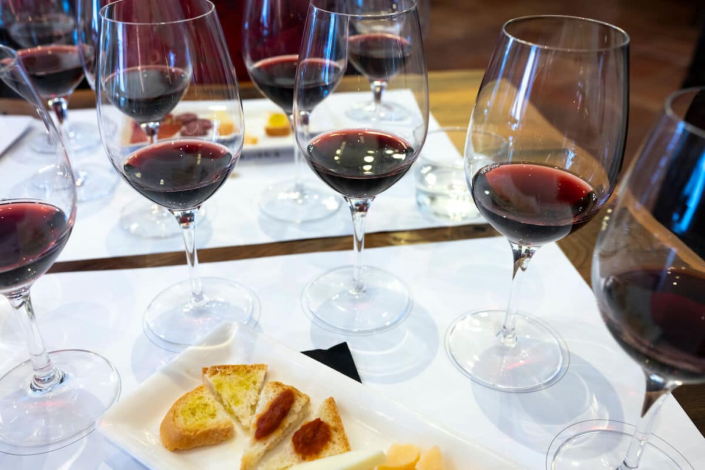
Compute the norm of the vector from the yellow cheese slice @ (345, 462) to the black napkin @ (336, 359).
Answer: 3.8 inches
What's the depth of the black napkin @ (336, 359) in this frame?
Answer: 19.9 inches
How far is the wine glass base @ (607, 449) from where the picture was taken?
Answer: 18.0 inches
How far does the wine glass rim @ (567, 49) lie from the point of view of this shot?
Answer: 18.3 inches
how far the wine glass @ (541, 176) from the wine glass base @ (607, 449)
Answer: 6.1 inches
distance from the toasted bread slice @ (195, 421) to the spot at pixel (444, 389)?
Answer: 5.7 inches
